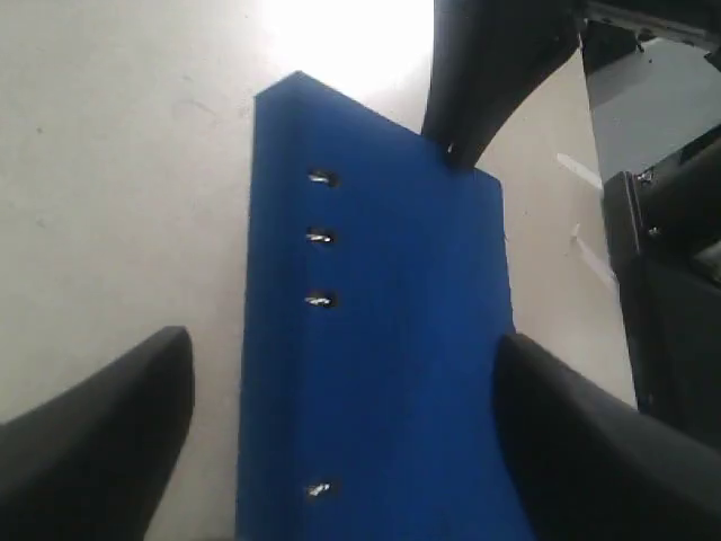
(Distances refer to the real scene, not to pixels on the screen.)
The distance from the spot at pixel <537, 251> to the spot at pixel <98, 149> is 290 mm.
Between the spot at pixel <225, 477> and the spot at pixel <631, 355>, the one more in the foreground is the spot at pixel <225, 477>.
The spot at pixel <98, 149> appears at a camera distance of 264 mm.
